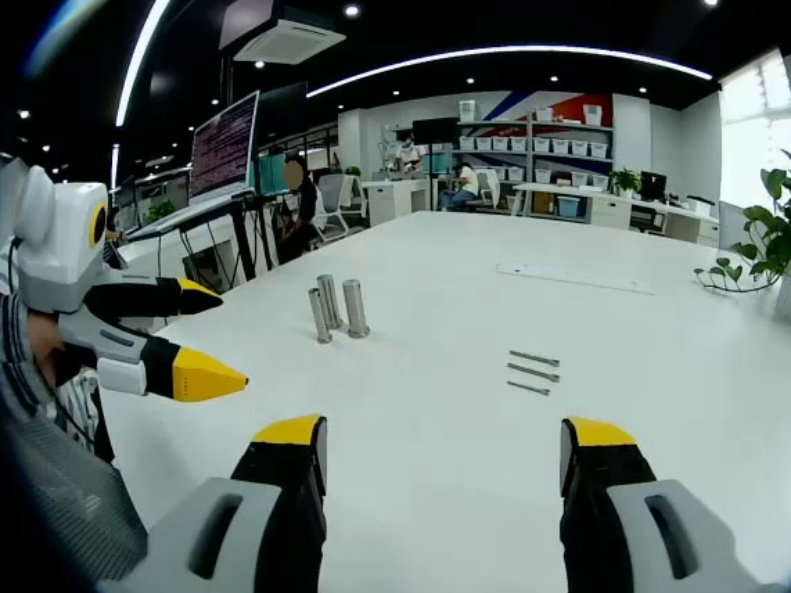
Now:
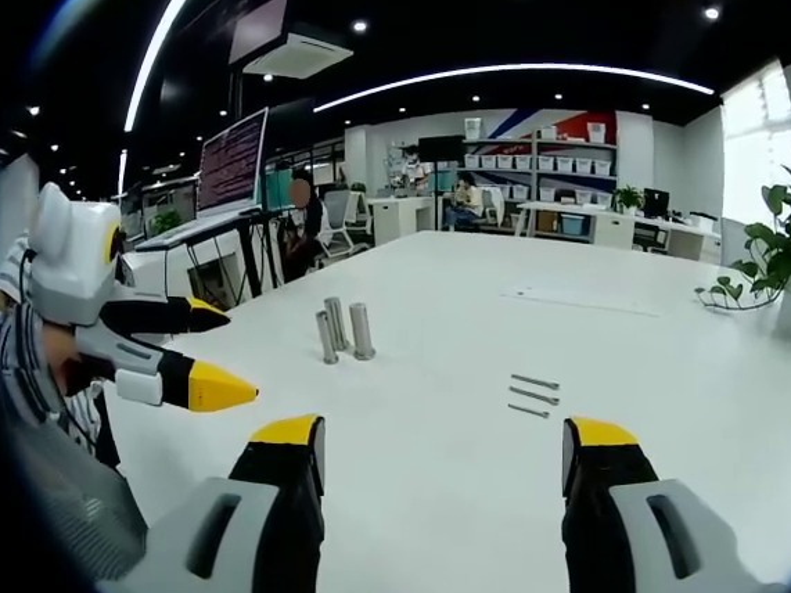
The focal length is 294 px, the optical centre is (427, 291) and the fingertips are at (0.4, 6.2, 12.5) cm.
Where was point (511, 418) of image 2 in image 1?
[510, 396]
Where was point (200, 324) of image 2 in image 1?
[191, 307]
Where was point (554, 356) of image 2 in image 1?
[552, 332]
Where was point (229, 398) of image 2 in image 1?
[216, 387]
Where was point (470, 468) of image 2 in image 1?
[469, 450]
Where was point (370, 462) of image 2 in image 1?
[367, 446]
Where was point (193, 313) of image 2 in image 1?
[183, 295]
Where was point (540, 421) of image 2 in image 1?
[541, 399]
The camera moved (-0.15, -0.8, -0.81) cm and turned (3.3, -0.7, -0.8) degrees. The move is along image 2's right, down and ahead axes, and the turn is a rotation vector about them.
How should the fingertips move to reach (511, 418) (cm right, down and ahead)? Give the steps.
Same point in image 1: (510, 396)
Lens distortion: small
Without the rotation = (510, 396) rotated by (-3.3, 0.7, 0.8) degrees = (514, 417)
Parallax in x = 514 - 511 = 3 px, too small to triangulate
Depth by eye ≈ 23.5 cm
Right of the camera ≈ 7.4 cm
Down from the camera ≈ 11.2 cm
Offset = (right, down, depth) - fingertips = (7.4, 11.2, 23.5) - (0.4, 6.2, 12.5) = (7.0, 5.0, 11.0) cm
Would closing now pinch that exact spot? no
